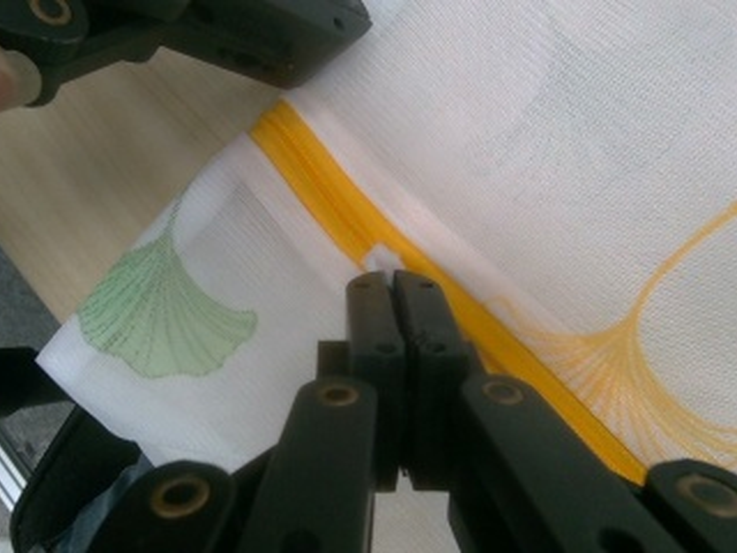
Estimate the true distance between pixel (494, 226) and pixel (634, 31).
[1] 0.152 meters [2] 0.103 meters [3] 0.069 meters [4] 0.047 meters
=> [4] 0.047 meters
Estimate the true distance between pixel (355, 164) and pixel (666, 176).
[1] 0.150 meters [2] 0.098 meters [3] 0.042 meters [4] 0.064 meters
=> [4] 0.064 meters
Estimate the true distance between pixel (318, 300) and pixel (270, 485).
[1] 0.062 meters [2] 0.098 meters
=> [1] 0.062 meters
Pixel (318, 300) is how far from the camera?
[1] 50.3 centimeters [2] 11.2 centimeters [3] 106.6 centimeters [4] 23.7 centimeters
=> [2] 11.2 centimeters
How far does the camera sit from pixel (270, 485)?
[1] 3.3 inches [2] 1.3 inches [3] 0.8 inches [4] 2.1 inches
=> [4] 2.1 inches
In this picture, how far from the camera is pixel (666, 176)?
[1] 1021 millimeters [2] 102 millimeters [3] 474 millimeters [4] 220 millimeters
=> [2] 102 millimeters
